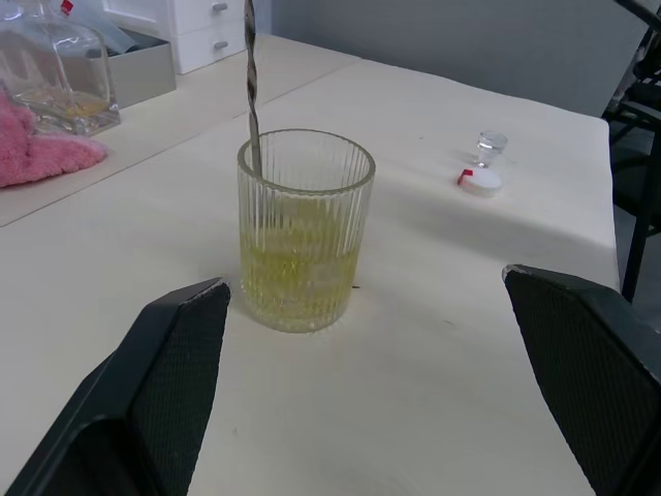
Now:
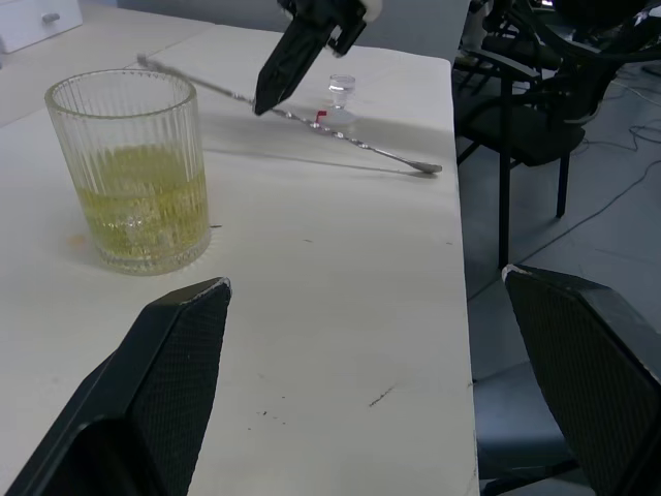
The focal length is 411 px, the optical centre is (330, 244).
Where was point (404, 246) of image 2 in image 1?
hidden
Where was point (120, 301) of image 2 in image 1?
[256, 355]
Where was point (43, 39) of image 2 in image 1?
[212, 63]
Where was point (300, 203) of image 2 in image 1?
[439, 275]
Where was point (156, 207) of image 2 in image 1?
[310, 272]
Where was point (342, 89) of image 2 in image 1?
[491, 147]
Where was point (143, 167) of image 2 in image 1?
[308, 235]
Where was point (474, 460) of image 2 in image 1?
out of view
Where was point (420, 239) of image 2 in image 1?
hidden
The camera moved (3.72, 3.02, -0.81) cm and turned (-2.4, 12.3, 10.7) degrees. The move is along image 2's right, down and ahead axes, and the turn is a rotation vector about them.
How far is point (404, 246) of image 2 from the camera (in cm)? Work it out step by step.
Same point in image 1: hidden, so can't triangulate
Estimated depth ≈ 27.1 cm
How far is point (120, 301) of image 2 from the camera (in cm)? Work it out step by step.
Same point in image 1: (256, 355)
Lens distortion: small
With the camera's turn undone = (256, 355) rotated by (2.4, -12.3, -10.7) degrees = (184, 363)
Shift in x = 184 - 120 = 64 px
Pixels from centre = 184 - 330 = -146 px
Depth = (focal length × move right - pixels from centre × move ahead) / shift = (411 × 3.72 - (-146) × (-0.81)) / 64 = (1528.92 - 118.26) / 64 = 1410.66 / 64 = 22.0 cm
